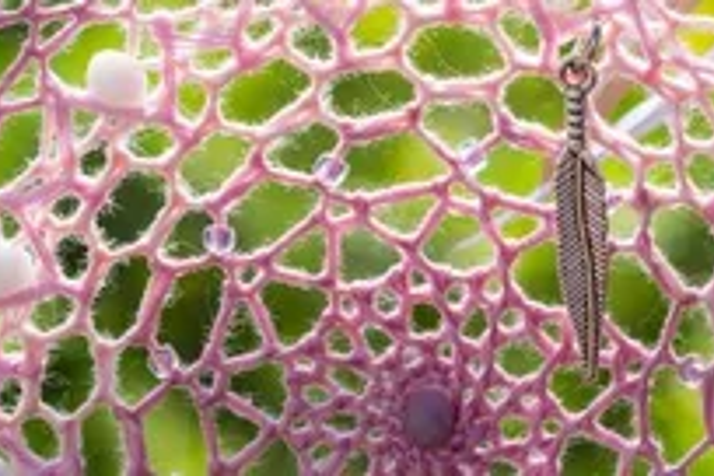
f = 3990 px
Along its longest axis, the metal feather charm near (582, 215) measures 4 cm.
The camera is separated from the metal feather charm near (582, 215) by 42 cm.
